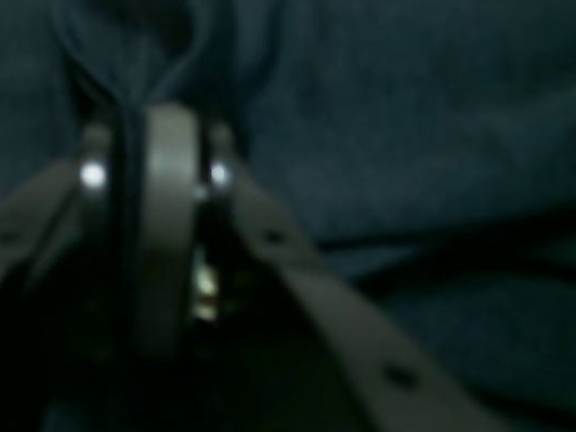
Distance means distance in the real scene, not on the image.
Distance of the spot at pixel (531,304) relative to the spot at pixel (326,9)? Reply in plain English.
Answer:
The distance separating the spot at pixel (326,9) and the spot at pixel (531,304) is roughly 0.077 m.
The spot at pixel (135,49) — depth? Reply in plain English.
Answer:
The spot at pixel (135,49) appears at a camera distance of 0.128 m.
How much distance separates the camera from the spot at pixel (405,301)? Reply in plain English.
Answer:
The distance from the camera to the spot at pixel (405,301) is 0.137 m.
Distance of the spot at pixel (492,74) from the lens? Reply in plain English.
Answer:
The distance from the camera to the spot at pixel (492,74) is 0.137 m.
How far is the spot at pixel (531,304) from me, looking through this camera? Reply in plain English.
Answer:
From where the picture was taken, the spot at pixel (531,304) is about 0.139 m away.
Estimate the real-world distance between the spot at pixel (135,49) and the spot at pixel (365,64). Reply in plain English.
Answer:
Taking depth into account, the spot at pixel (135,49) and the spot at pixel (365,64) are 0.051 m apart.
How far does the spot at pixel (365,64) lie from the point of view of this shot? Reply in plain English.
Answer:
Looking through the camera, the spot at pixel (365,64) is about 0.136 m away.
